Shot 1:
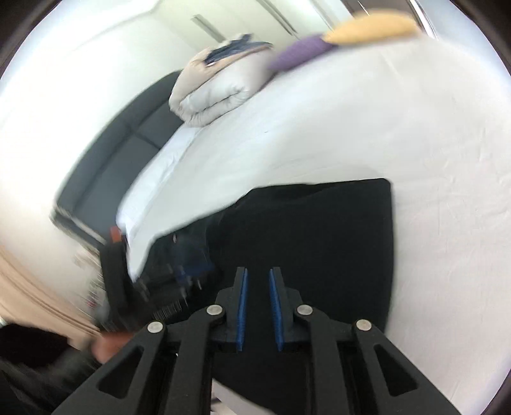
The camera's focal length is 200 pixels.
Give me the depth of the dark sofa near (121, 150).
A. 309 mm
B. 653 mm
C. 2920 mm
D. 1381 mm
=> D
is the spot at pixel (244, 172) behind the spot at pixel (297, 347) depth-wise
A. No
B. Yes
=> B
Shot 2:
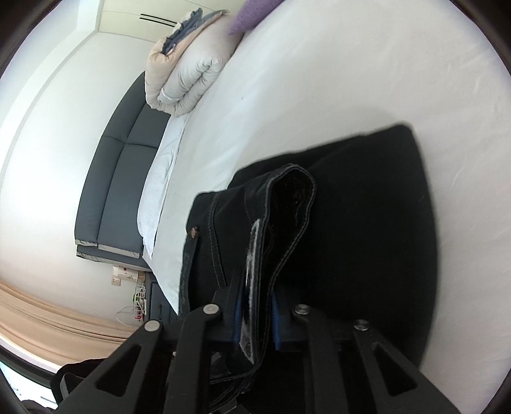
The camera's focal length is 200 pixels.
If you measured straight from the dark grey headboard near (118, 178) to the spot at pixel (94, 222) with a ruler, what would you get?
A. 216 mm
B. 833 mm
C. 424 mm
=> C
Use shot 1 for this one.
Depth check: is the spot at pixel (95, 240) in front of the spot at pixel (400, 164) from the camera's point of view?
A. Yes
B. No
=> B
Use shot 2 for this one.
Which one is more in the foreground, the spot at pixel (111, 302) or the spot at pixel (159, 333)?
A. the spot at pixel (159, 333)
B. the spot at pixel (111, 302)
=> A
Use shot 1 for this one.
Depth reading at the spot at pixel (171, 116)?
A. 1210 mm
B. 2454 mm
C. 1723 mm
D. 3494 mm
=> C
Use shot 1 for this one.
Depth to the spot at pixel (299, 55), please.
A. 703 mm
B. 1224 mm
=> A
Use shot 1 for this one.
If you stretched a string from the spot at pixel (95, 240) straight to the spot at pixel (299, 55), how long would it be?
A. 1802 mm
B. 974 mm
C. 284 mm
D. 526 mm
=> A
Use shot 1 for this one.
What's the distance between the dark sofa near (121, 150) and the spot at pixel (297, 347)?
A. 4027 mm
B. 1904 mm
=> B
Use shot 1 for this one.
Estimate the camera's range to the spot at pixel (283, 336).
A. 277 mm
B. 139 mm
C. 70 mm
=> C
